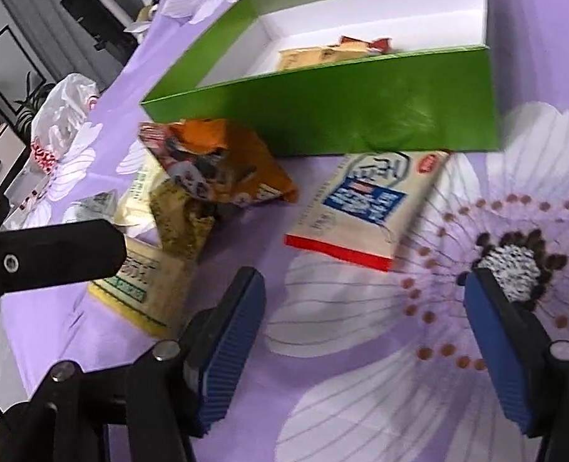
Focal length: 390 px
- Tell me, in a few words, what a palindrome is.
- A word or phrase that reads the same backwards
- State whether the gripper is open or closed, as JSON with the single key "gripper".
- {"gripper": "open"}
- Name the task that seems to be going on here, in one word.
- Sorting
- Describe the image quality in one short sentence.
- The picture is evenly lit but looks grainy, with smeared detail and over-sharpened edges.
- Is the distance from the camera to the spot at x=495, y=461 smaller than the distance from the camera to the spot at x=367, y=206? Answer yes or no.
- yes
